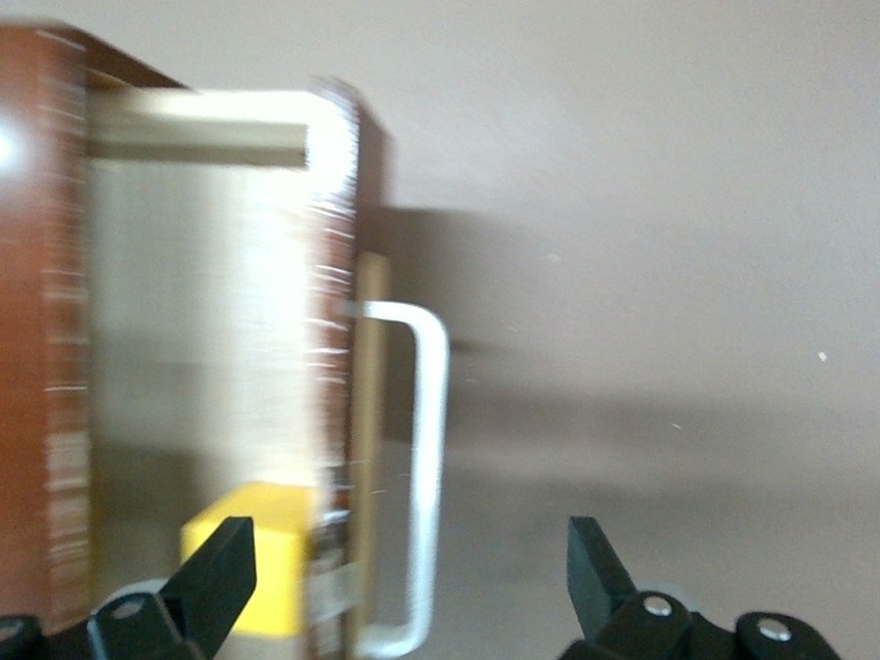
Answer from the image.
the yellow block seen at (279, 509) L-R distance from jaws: 0.064m to the left
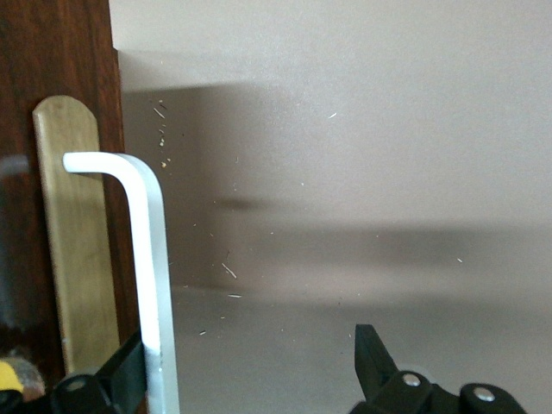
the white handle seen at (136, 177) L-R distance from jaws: 0.041m to the left
